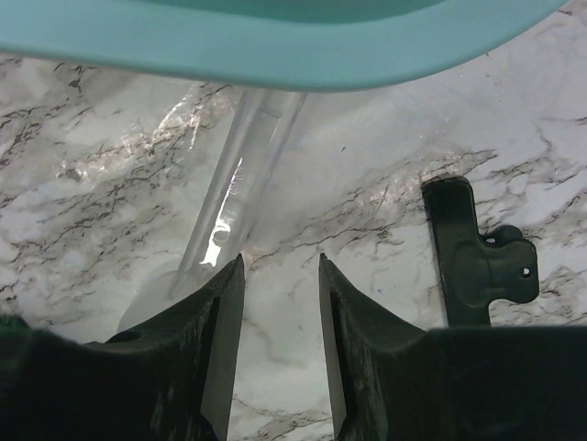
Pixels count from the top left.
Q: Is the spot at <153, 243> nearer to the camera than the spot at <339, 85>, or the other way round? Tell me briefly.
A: Closer: the spot at <339, 85>
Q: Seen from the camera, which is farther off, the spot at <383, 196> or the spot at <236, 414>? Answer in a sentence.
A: The farther one is the spot at <236, 414>.
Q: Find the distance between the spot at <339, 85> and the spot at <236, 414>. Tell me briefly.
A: Looks like 21.4 centimeters.
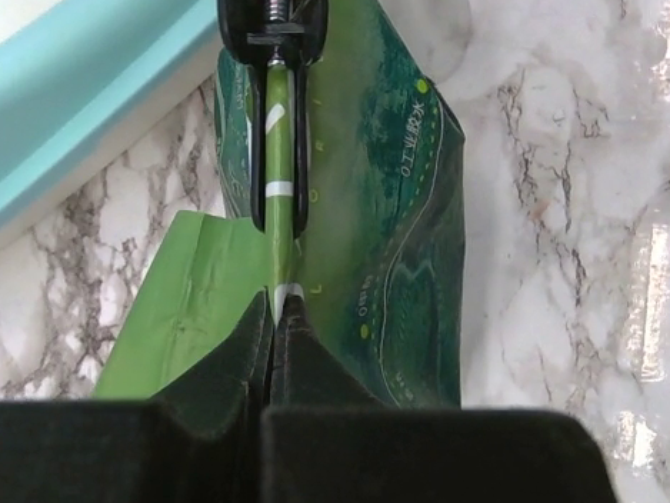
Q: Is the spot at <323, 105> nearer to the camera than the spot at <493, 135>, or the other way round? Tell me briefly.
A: Closer: the spot at <323, 105>
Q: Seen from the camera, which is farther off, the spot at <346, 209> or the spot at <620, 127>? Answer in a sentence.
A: The farther one is the spot at <620, 127>.
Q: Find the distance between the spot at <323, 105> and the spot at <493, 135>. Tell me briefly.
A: Looks like 18.1 centimeters.
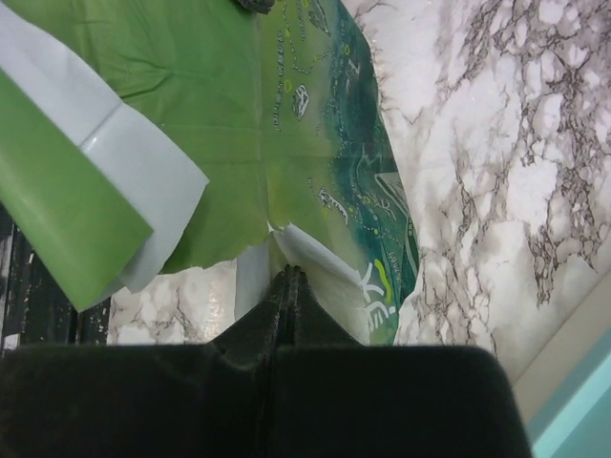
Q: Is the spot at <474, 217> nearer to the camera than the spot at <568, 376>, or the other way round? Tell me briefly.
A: Closer: the spot at <568, 376>
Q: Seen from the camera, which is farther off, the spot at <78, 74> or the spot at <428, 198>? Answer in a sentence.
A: The farther one is the spot at <428, 198>.
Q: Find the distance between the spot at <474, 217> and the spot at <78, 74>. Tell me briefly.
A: Looks like 31.5 centimeters.
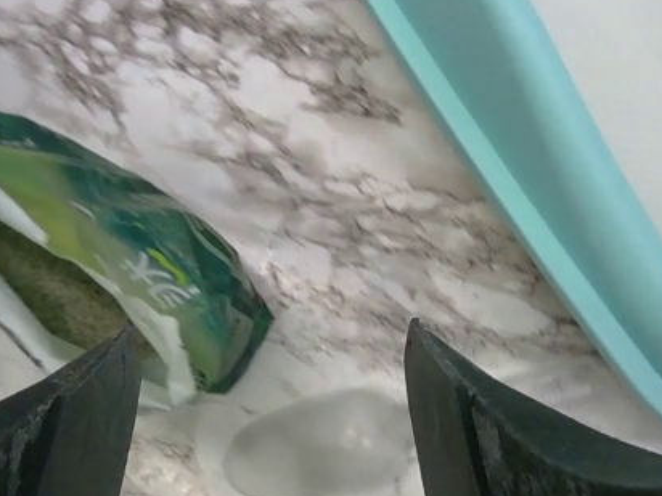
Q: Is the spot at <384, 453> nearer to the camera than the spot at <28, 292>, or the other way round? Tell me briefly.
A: Closer: the spot at <28, 292>
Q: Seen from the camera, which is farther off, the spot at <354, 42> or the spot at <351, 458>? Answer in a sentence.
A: The farther one is the spot at <354, 42>.
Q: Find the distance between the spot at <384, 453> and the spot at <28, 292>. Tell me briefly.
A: Looks like 24.8 centimeters.
